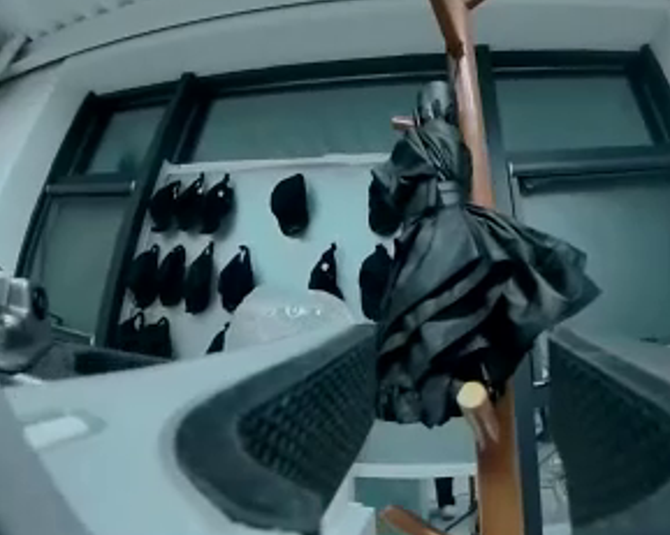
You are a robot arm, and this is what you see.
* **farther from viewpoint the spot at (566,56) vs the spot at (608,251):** spot at (566,56)
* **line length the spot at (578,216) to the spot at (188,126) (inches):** 80.0
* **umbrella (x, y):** (453,272)
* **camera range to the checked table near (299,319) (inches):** not in this picture
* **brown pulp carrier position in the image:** no brown pulp carrier in this image
